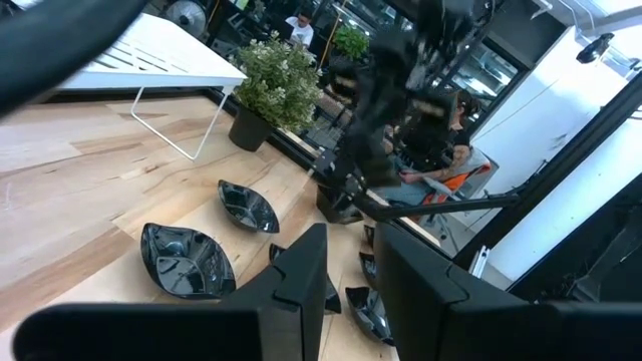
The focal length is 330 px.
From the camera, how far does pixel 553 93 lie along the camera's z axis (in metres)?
3.328

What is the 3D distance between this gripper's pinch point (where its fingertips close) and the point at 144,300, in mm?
253

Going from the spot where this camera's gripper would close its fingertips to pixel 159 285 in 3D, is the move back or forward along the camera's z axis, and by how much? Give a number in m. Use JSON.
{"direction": "forward", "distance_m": 0.174}

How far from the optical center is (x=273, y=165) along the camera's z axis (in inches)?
26.70

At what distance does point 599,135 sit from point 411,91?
0.476 meters

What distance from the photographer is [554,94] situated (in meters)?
3.326

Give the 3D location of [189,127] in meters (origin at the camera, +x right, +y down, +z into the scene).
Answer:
(-0.244, -0.102, 0.590)

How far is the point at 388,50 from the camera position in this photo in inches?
16.35

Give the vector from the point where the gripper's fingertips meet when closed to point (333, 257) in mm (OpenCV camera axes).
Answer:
(7, 99, 418)

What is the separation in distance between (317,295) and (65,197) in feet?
1.143

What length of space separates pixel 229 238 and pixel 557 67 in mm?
4033

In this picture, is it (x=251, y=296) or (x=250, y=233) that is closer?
(x=251, y=296)

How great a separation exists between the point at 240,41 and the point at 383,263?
13.674 feet

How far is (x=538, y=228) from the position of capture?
10.768ft

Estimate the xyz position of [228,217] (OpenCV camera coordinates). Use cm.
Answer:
(-13.0, 4.5, 44.6)

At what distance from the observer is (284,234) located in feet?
1.633

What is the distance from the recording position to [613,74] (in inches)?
124.70

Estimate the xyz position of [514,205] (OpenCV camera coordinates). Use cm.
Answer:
(41.6, 4.6, 70.4)

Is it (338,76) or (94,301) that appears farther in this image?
(338,76)

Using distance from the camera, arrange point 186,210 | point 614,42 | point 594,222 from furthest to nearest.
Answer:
point 614,42
point 594,222
point 186,210

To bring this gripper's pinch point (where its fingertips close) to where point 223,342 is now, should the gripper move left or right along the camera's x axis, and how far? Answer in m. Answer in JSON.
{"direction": "left", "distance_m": 0.021}

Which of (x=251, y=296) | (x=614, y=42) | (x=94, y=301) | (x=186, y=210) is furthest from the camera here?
(x=614, y=42)

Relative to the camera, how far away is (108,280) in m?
0.277

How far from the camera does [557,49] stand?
327.4 centimetres

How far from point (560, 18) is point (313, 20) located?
2.522 m

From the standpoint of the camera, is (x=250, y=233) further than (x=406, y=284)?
Yes

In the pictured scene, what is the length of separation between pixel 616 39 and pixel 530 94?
33.58 inches
